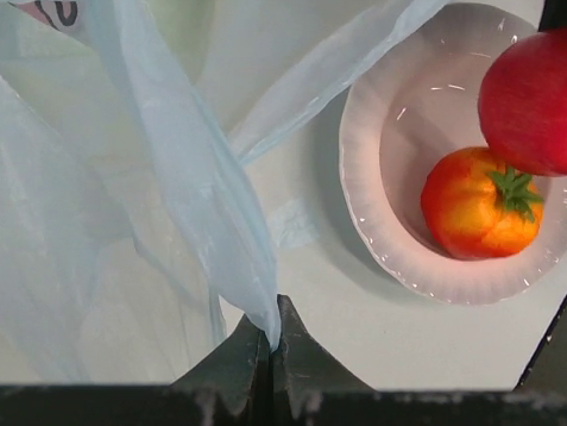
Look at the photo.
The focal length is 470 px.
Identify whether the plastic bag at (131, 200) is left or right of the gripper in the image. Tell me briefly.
Left, judging by the image.
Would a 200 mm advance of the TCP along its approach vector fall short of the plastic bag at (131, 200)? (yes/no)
no
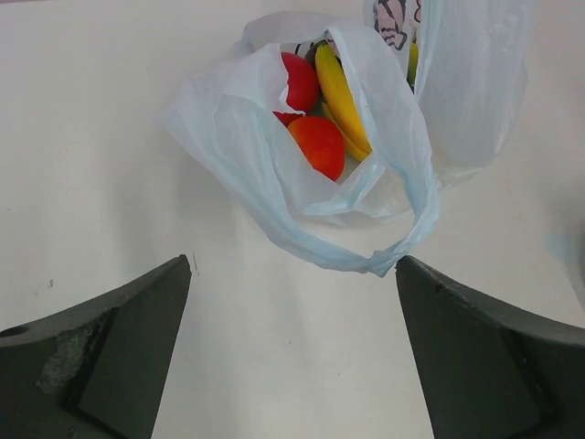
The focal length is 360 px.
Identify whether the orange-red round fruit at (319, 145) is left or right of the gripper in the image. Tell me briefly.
Right, judging by the image.
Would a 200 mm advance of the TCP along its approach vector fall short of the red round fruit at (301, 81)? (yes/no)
yes
